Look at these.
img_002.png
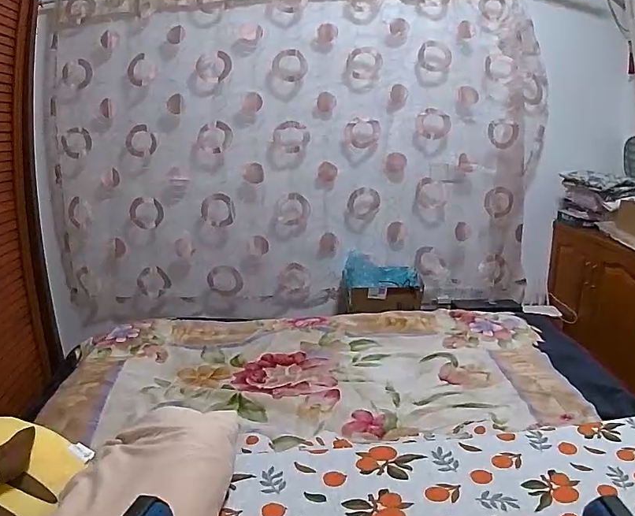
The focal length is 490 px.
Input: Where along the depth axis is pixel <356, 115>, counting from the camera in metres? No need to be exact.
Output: 2.1
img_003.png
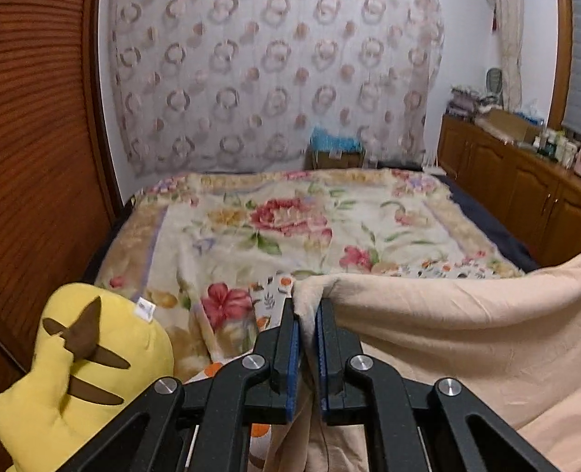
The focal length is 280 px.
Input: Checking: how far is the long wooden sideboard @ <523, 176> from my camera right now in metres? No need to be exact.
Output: 1.2
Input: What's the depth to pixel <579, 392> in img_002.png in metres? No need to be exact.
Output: 1.0
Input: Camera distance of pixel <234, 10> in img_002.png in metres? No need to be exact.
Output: 2.0
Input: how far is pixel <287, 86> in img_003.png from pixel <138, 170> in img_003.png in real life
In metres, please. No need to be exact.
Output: 1.2
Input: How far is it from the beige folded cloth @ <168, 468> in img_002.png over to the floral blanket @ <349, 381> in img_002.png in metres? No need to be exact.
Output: 0.8
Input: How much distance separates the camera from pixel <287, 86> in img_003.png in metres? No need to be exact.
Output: 1.7
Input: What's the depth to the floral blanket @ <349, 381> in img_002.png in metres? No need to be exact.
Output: 1.1
